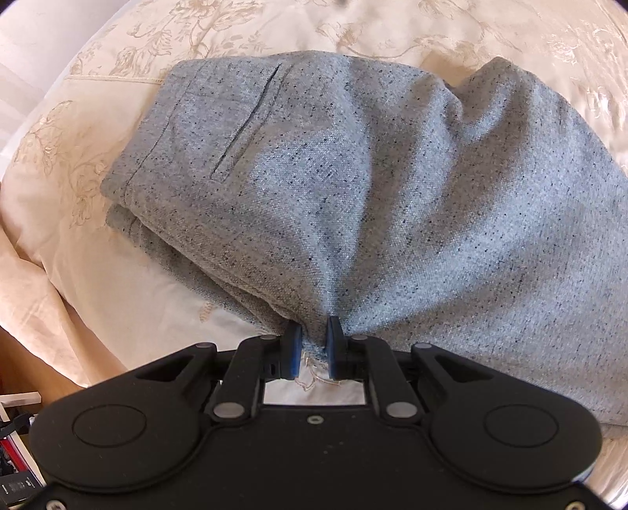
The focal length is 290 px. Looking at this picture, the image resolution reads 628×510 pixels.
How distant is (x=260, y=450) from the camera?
48 mm

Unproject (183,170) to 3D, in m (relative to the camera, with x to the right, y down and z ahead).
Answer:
(-0.106, -0.067, 0.193)

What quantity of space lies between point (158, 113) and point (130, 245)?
0.13 meters

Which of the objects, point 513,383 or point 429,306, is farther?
point 429,306

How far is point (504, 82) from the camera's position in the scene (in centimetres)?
16.1

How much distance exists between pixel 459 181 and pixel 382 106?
76mm

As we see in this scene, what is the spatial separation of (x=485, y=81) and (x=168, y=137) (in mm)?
264

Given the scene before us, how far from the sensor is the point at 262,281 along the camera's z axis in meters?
0.15

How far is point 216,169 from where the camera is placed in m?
0.19

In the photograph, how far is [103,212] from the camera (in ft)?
0.79

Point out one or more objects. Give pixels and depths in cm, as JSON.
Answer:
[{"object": "cream embroidered bedspread", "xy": [79, 243], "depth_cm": 24.4}, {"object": "grey-blue speckled pants", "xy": [353, 176], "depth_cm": 17.5}]

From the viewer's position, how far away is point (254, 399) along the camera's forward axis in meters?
0.06

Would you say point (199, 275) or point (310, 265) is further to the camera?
point (199, 275)

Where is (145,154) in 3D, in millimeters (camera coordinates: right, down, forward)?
(-155, -91, 205)

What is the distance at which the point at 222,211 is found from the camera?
6.77 inches

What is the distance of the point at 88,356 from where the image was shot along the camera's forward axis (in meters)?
0.23

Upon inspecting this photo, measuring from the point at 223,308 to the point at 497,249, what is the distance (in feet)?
0.61

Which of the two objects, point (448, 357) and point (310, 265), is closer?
point (448, 357)
